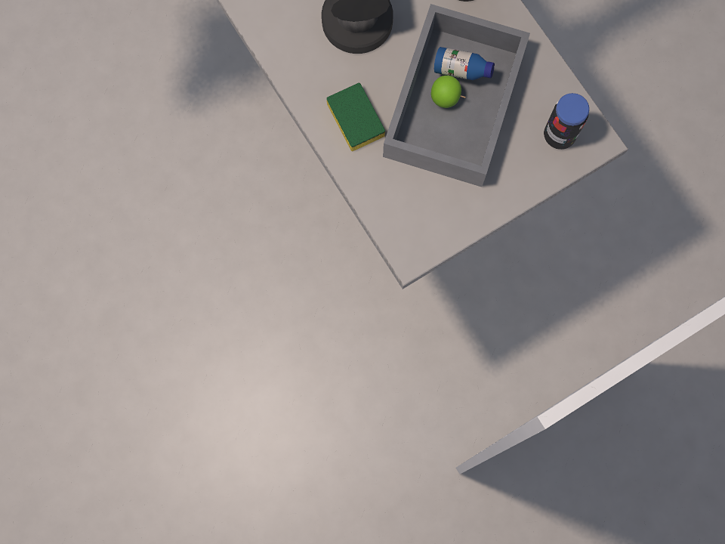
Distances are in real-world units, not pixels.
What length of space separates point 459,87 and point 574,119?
0.780 feet

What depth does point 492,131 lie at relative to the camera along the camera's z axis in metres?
1.98

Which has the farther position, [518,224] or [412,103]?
[518,224]

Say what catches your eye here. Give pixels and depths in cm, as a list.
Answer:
- sponge (356,116): 203.9 cm
- bottle (462,64): 201.3 cm

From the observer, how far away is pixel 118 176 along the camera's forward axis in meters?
2.98

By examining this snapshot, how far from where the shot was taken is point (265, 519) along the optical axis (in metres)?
2.77

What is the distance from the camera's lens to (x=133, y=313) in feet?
9.49

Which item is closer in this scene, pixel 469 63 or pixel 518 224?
pixel 469 63

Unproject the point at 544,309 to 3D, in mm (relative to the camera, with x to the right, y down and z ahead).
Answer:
(497, 102, 2895)

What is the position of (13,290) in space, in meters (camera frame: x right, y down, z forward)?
(-0.960, 0.051, 2.909)

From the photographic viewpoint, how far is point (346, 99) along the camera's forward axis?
6.718 ft

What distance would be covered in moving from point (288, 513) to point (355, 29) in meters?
1.32

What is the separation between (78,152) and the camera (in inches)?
118.17

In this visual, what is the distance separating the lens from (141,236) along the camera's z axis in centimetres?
294.4

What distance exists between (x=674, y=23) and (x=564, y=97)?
1343 mm

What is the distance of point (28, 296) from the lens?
2.90 m

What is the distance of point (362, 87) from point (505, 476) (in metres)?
1.22

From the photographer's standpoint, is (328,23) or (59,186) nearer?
(328,23)
